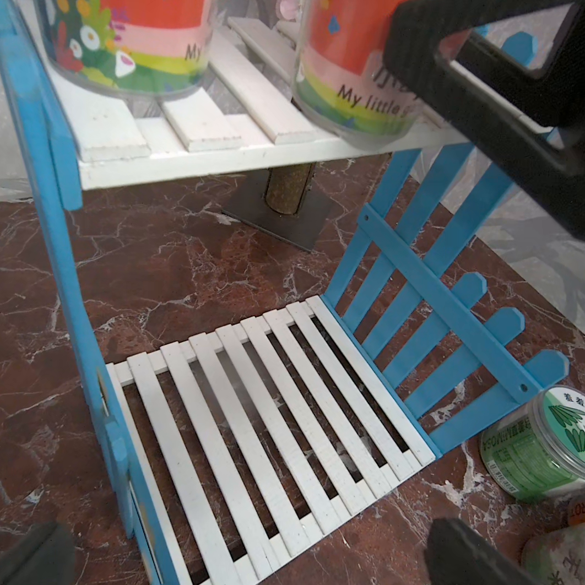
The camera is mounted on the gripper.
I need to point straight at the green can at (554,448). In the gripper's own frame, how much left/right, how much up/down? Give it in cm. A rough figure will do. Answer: The in-plane displacement from the gripper axis to the green can at (554,448) amounts to 27 cm to the right and 15 cm down.
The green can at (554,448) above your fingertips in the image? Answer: Yes.
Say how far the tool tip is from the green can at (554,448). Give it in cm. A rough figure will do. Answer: Measured from the fingertips, the green can at (554,448) is 36 cm away.
